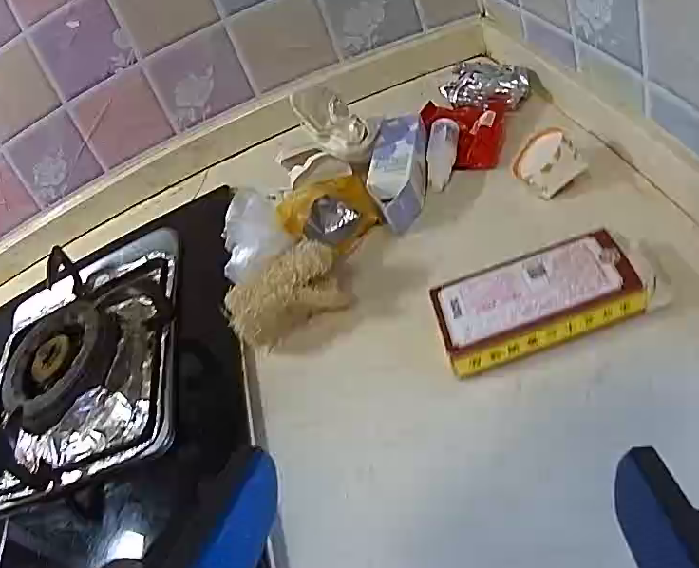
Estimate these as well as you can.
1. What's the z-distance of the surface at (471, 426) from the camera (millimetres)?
I'd say 303 millimetres.
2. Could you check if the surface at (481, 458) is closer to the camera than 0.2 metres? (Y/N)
N.
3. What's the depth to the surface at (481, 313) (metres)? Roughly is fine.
Maybe 0.32 metres.
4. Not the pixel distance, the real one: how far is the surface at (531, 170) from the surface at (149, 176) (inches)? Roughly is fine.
roughly 17 inches
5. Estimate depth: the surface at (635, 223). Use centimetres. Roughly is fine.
That's 36 centimetres.
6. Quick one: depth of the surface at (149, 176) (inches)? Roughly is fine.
About 24 inches from the camera.
